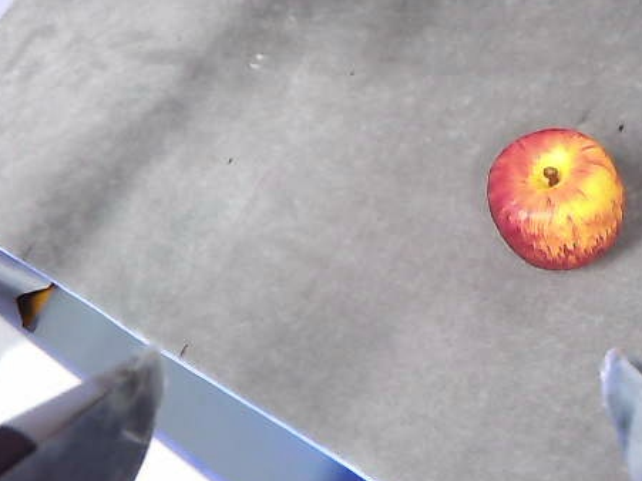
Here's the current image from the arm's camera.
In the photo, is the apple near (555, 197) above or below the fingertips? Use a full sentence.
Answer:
In the photo, the apple near (555, 197) is above the fingertips.
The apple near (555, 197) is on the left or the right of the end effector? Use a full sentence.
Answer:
From the hand's current position, the apple near (555, 197) is to the right.
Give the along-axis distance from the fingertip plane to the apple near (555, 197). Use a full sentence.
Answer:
Looking down the gripper's axis, the fingertips are behind the apple near (555, 197) by 0.194 m.
